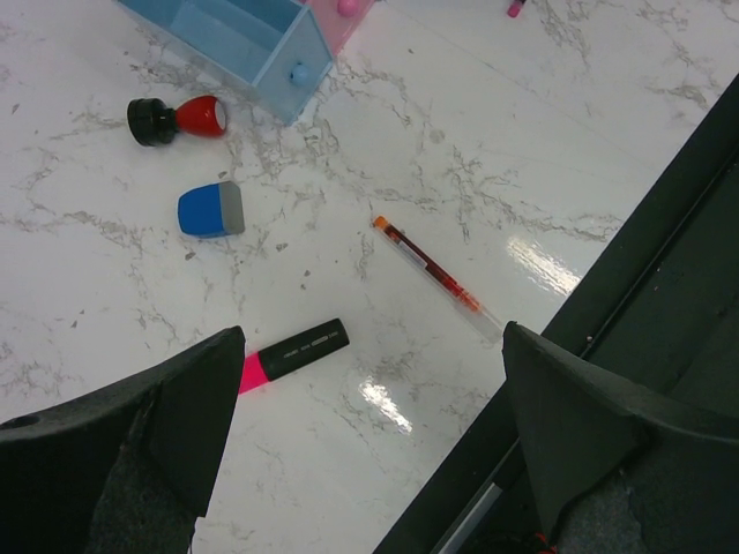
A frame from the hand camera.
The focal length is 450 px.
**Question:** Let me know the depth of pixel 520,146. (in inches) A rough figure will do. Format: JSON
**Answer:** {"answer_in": 15}

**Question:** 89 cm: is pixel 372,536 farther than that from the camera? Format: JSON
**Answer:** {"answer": false}

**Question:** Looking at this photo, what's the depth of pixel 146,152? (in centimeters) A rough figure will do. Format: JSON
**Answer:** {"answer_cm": 42}

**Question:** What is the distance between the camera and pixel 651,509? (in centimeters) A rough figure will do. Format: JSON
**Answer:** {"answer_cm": 7}

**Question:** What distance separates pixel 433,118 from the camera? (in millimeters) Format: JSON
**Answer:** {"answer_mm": 395}

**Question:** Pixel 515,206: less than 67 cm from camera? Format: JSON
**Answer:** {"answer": true}

